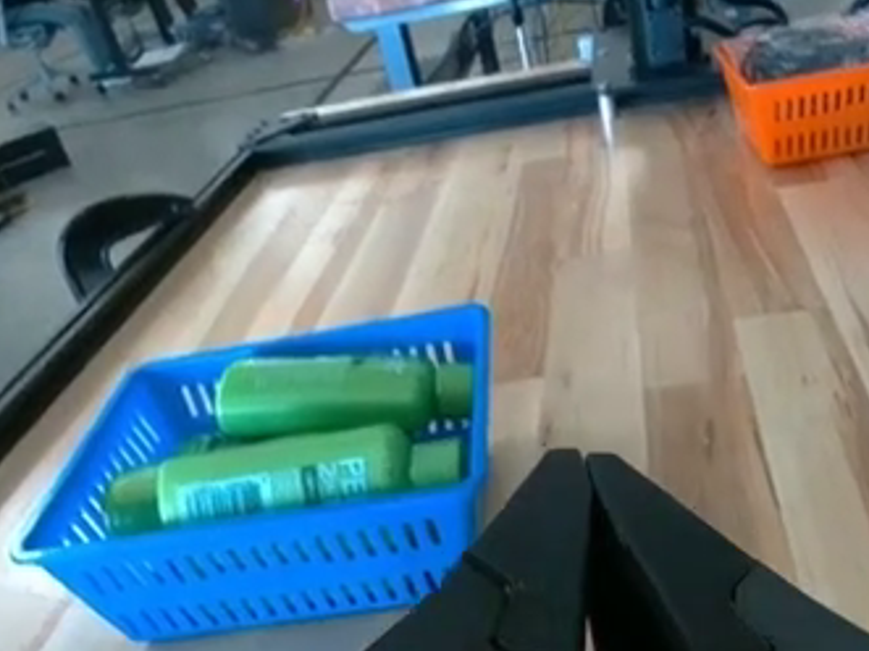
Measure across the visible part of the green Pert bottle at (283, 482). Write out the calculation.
Actual size: about 2.5 cm
Edges: (277, 438), (288, 511)
Size in pixels = sqrt((288 - 277)^2 + (511 - 438)^2) = 74 px
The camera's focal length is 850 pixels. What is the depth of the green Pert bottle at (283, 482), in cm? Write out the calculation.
Distance from the camera = focal length * actual size / size in pixels = 850 * 2.5 / 74 = 28.7 cm
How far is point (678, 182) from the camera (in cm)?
55.5
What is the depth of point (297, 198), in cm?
69.0
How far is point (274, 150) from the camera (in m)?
0.770
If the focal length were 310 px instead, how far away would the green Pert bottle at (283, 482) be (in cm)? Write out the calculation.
Distance from the camera = focal length * actual size / size in pixels = 310 * 2.5 / 74 = 10.5 cm
